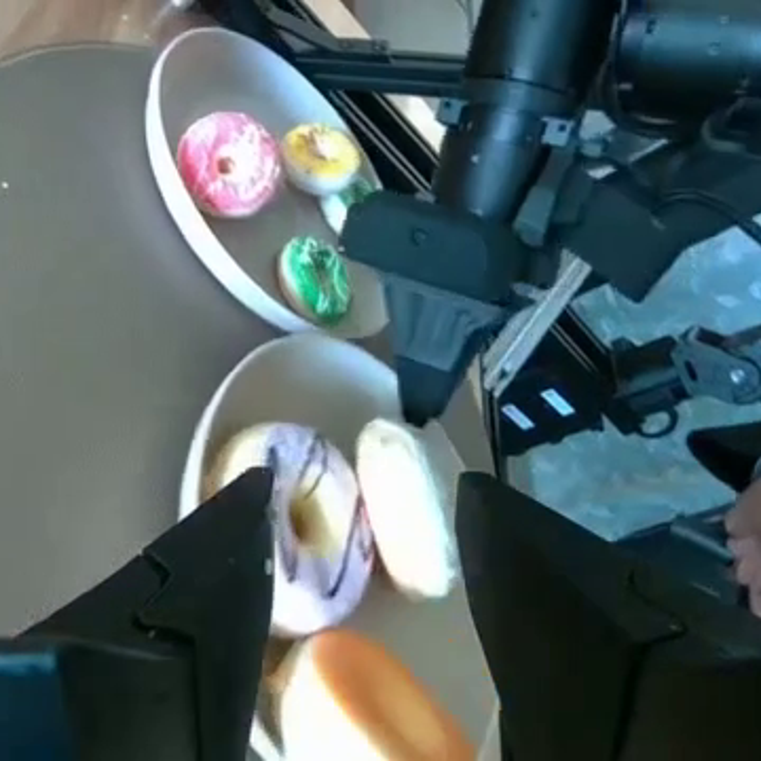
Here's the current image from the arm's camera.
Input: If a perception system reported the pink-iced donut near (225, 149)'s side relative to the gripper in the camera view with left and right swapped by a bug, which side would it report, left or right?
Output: Right
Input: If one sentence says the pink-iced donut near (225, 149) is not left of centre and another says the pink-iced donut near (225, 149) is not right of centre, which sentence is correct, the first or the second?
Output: The second
